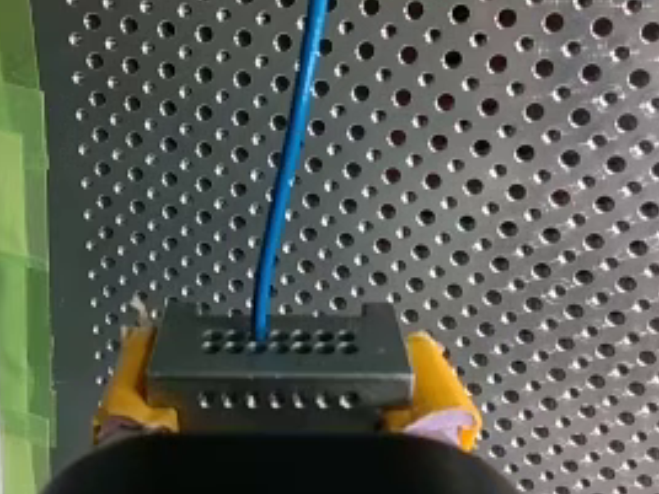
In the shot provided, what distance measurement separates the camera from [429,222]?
0.388 m

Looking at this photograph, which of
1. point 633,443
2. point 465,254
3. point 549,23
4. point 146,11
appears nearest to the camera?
point 549,23

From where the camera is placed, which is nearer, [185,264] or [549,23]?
[549,23]

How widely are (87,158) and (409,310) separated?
199 millimetres

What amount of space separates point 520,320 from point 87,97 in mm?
260

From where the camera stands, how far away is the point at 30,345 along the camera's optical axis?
47.6 cm

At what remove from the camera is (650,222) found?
366 millimetres

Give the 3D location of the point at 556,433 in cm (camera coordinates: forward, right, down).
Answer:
(43.0, 12.7, 10.5)

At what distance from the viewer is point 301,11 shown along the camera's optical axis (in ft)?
1.145

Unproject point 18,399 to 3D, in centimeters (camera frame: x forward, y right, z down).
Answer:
(50.1, -21.7, 10.6)

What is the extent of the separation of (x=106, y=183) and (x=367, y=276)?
0.155 meters

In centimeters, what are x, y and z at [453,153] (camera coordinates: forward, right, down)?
(36.8, 6.0, -4.6)

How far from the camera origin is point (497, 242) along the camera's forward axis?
1.262 feet

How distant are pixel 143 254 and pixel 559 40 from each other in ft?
0.810

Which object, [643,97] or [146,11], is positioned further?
[146,11]

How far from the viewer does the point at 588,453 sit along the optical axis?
43.2 centimetres

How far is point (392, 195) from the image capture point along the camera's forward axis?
383 millimetres

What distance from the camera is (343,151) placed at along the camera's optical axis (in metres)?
0.378

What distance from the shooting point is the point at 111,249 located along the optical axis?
1.409 ft

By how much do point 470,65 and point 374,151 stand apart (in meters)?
0.062

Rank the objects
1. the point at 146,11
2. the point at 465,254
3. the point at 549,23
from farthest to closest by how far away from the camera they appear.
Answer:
the point at 465,254 → the point at 146,11 → the point at 549,23

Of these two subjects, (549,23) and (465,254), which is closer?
(549,23)

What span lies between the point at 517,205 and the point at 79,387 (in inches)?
11.95
